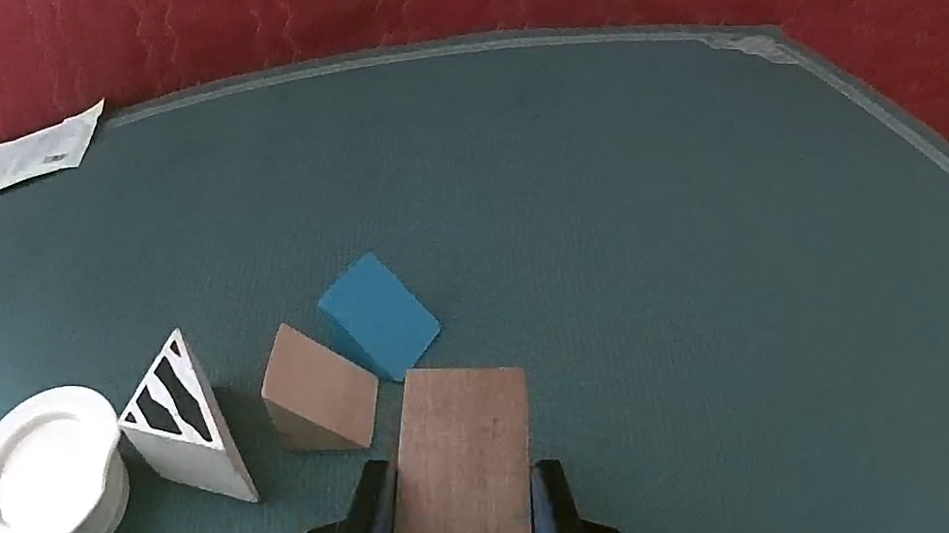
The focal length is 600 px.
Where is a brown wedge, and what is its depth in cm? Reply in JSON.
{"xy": [318, 390], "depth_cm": 17.5}
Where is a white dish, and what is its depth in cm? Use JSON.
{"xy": [44, 487], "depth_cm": 14.3}
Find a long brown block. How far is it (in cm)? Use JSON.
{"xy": [463, 499], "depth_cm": 10.8}
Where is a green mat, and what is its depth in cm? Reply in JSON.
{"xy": [708, 320], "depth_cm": 20.8}
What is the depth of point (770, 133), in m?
0.319
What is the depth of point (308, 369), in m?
0.176
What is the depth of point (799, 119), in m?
0.336
